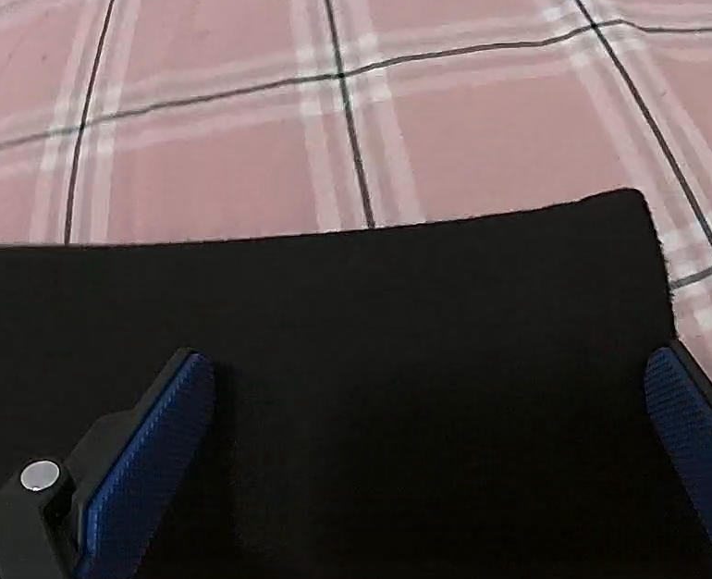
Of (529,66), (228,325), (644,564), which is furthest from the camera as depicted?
(529,66)

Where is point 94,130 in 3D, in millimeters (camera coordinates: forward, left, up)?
(158, 82, 45)

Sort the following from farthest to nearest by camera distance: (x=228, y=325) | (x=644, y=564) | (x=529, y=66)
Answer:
1. (x=529, y=66)
2. (x=228, y=325)
3. (x=644, y=564)

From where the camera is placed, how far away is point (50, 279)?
13.2 cm

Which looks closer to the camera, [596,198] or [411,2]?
[596,198]

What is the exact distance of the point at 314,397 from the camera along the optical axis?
0.117 m

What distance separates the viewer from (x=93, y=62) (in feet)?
0.569

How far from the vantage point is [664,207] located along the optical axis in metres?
0.129

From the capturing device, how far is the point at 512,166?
139 mm

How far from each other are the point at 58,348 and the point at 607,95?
6.41 inches

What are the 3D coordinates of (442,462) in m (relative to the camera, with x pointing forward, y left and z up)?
(0.109, -0.016, -0.035)

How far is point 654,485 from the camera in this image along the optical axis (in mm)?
101

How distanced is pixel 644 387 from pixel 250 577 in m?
0.090

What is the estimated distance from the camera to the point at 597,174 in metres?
0.136

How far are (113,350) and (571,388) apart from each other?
0.331 feet

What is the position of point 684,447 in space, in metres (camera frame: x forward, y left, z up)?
(0.089, -0.058, -0.031)

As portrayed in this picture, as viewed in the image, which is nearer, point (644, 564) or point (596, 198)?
point (644, 564)

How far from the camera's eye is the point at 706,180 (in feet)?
0.431

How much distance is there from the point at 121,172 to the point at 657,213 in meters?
0.145

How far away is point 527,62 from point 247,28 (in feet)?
0.300

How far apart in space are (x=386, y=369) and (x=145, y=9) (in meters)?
0.160

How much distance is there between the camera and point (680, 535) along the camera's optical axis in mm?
95

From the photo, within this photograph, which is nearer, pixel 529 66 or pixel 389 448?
pixel 389 448
